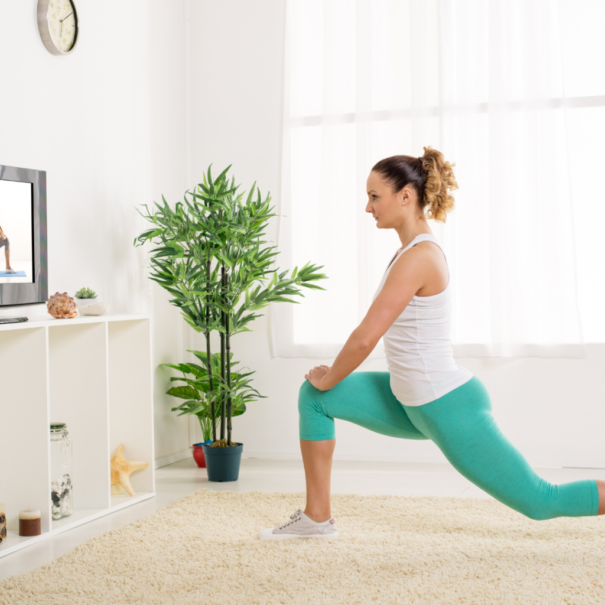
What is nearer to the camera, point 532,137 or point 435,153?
point 435,153

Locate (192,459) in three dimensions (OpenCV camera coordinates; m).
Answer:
(-0.61, 0.87, 3.71)

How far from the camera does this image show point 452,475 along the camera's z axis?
3.18 metres

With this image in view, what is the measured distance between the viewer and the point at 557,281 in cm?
335

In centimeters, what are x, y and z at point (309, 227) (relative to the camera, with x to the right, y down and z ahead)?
(4, -41, 370)

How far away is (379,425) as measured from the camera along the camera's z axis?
2.10 m

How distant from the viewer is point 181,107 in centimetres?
388

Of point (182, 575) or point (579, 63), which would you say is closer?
point (182, 575)

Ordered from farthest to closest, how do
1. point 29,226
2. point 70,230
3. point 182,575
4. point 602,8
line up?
point 602,8, point 70,230, point 29,226, point 182,575

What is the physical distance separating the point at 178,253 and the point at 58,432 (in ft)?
3.30

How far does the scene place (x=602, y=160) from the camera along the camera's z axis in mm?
3389

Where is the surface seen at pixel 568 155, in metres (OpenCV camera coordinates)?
(1.33, -0.73, 3.35)

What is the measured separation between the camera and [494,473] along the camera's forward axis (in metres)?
1.85

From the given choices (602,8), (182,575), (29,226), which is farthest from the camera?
(602,8)

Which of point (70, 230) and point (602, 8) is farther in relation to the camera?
point (602, 8)

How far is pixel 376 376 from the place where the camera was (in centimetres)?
214

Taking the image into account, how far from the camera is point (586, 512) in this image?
1.84m

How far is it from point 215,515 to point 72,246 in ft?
4.12

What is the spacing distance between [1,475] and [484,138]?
272 cm

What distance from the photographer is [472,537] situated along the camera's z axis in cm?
216

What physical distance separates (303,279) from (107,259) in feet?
3.00

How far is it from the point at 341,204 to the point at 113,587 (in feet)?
7.78

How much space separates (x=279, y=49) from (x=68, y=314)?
2.14 meters
